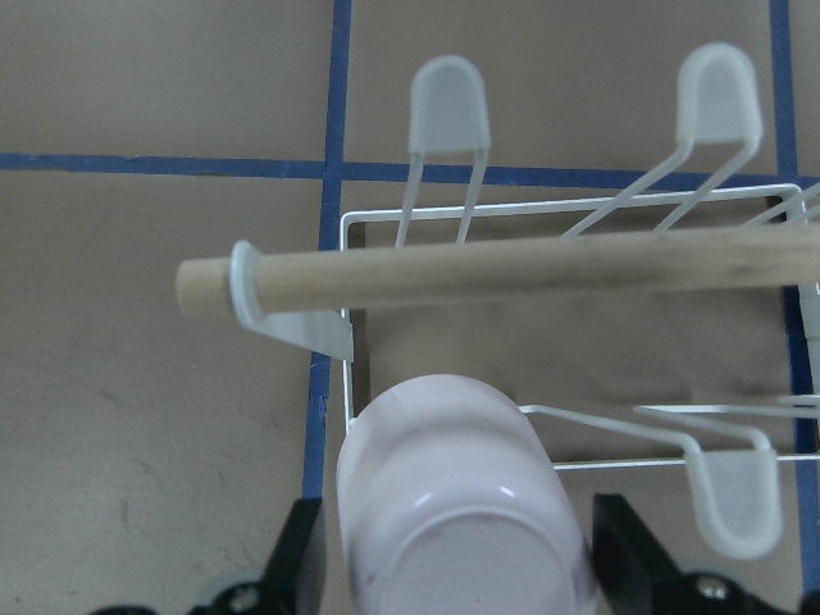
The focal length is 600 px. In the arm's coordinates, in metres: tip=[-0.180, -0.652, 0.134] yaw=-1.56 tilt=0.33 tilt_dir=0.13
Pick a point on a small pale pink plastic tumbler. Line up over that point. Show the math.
Small pale pink plastic tumbler: at (456, 525)
Where the gripper would land: (456, 522)
Offset right in the picture ≈ 0.000 m
Offset up in the picture ≈ 0.002 m
Picture right, in the arm's axes = (cos(yaw), sin(yaw)) = (cos(-1.56), sin(-1.56)) = (0.011, -1.000)
Picture up, in the arm's axes = (-sin(yaw), cos(yaw)) = (1.000, 0.011)
Move = offset right × picture right + offset up × picture up = 0.000 × (0.011, -1.000) + 0.002 × (1.000, 0.011) = (0.002, 0.000) m
Goal = tip + move = (-0.180, -0.652) + (0.002, 0.000) = (-0.178, -0.652) m
Distance to move = √(0.002² + 0.000²) = 0.002 m
Lined up to begin with (within 0.02 m)? 0.002 < 0.02, so yes
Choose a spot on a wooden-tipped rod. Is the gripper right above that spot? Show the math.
Wooden-tipped rod: at (513, 267)
Where the gripper would land: (456, 522)
Offset right in the picture ≈ 0.014 m
Offset up in the picture ≈ 0.057 m
Picture right, in the arm's axes = (cos(yaw), sin(yaw)) = (cos(-1.56), sin(-1.56)) = (0.011, -1.000)
Picture up, in the arm's axes = (-sin(yaw), cos(yaw)) = (1.000, 0.011)
Move = offset right × picture right + offset up × picture up = 0.014 × (0.011, -1.000) + 0.057 × (1.000, 0.011) = (0.057, -0.013) m
Goal = tip + move = (-0.180, -0.652) + (0.057, -0.013) = (-0.123, -0.665) m
Distance to move = √(0.057² + (-0.013)²) = 0.058 m
Lined up (within 0.02 m)? 0.058 ≥ 0.02, so no
